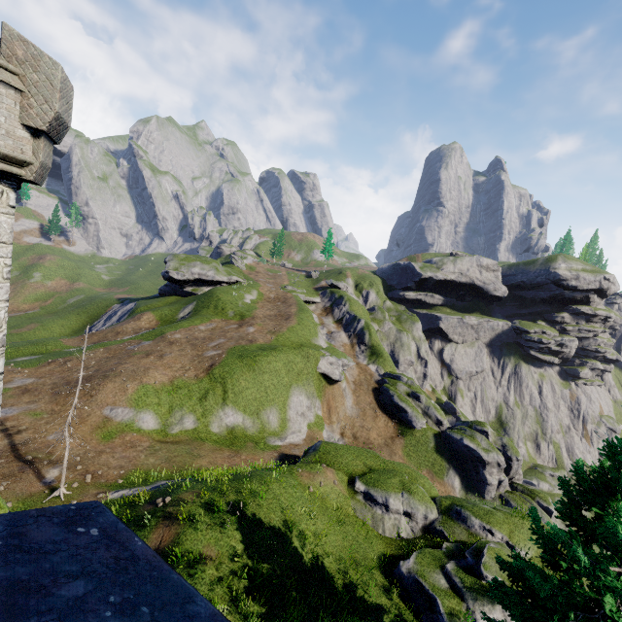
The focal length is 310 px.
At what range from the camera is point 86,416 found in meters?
22.7

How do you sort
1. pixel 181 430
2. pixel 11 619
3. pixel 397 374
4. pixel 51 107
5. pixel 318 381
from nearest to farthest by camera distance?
pixel 11 619
pixel 51 107
pixel 181 430
pixel 318 381
pixel 397 374

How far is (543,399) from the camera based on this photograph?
62594 mm

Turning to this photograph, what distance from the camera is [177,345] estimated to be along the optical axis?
3331cm

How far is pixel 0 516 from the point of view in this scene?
60.7 inches

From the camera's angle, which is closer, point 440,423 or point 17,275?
point 440,423

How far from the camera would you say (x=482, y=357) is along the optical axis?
6444 cm

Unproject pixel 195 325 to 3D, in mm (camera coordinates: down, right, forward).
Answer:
(1766, -14431, 38969)

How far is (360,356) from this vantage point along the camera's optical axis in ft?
147

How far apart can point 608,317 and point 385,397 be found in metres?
60.7

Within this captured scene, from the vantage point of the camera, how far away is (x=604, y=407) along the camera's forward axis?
2559 inches

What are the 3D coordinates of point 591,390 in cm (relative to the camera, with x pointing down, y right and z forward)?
(1659, 5871, 6512)

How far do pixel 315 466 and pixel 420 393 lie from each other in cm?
2059

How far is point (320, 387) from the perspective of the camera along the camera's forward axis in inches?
1340

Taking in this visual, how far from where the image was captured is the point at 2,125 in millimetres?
7895

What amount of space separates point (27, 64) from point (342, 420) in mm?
33521

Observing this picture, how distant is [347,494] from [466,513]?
714 centimetres

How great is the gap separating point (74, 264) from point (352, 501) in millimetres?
87592

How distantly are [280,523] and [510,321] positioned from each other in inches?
2959

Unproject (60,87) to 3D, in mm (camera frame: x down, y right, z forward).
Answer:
(-6062, -6802, 8453)

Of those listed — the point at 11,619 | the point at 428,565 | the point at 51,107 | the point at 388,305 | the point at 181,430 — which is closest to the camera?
the point at 11,619

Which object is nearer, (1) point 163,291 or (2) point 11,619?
(2) point 11,619

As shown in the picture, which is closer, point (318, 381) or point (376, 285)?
point (318, 381)
